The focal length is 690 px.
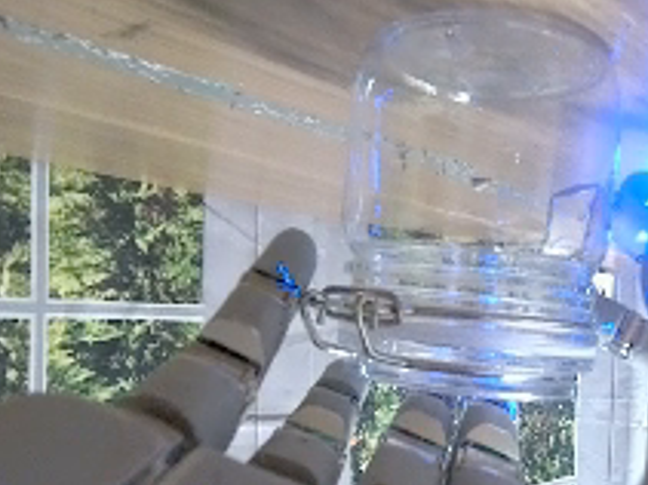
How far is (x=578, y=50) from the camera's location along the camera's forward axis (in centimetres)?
13.0

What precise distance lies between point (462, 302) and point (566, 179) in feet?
0.100

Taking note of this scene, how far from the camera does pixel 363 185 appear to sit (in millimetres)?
140

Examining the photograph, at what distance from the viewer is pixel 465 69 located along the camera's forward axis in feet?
0.436

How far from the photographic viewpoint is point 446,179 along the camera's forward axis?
0.134 meters

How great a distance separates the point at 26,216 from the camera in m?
0.510

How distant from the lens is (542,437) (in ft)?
2.777

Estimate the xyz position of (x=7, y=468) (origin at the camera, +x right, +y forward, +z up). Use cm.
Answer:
(-3.0, 7.1, -2.1)

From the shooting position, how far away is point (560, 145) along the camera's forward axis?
0.429 ft

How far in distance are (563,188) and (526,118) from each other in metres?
0.014

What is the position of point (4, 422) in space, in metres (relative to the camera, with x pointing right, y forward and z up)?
(-0.032, 0.076, -0.018)

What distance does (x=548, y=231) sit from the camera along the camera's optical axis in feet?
0.426

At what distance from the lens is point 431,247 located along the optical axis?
132 millimetres

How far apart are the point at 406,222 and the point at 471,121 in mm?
22

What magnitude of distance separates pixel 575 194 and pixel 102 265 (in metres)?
0.455

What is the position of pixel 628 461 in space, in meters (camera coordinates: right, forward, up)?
(0.459, 0.943, -0.303)
